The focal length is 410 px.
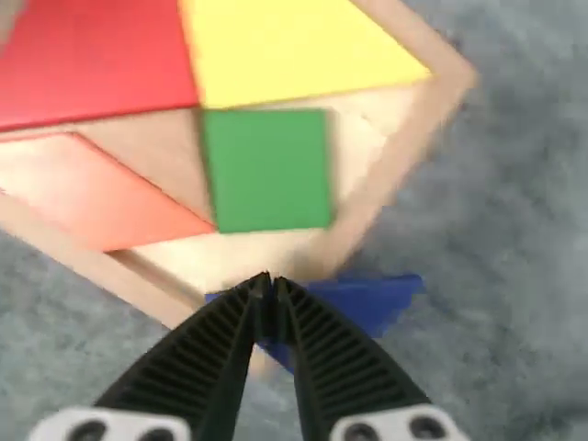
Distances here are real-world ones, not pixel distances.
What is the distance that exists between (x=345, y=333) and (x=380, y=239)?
47 mm

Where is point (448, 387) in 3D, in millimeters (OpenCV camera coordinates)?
(53, 61, 151)

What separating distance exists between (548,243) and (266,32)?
0.385 ft

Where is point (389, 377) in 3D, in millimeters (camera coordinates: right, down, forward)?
(18, 33, 87)

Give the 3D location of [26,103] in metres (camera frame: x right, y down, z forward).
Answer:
(-0.077, -0.033, 0.115)

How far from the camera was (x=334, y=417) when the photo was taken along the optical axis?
0.078 meters

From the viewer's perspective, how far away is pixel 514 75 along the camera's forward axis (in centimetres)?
13.5

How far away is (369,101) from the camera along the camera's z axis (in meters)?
0.128

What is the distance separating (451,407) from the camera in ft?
0.501

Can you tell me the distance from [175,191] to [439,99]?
3.30 inches

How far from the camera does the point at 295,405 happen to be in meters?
0.147

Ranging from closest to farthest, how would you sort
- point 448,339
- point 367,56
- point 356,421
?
1. point 356,421
2. point 367,56
3. point 448,339

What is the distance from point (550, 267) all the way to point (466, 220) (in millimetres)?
36

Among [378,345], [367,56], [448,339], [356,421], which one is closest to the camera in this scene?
[356,421]

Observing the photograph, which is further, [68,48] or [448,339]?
[448,339]

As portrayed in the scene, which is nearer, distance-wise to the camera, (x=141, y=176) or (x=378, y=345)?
(x=378, y=345)

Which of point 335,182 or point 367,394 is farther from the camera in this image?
point 335,182

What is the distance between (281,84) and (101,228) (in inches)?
2.66

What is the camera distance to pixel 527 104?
0.449 feet

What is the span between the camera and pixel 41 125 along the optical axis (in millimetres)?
118

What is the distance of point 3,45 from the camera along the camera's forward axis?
113 millimetres

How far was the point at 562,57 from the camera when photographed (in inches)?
5.32

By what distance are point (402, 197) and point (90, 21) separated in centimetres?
10.6
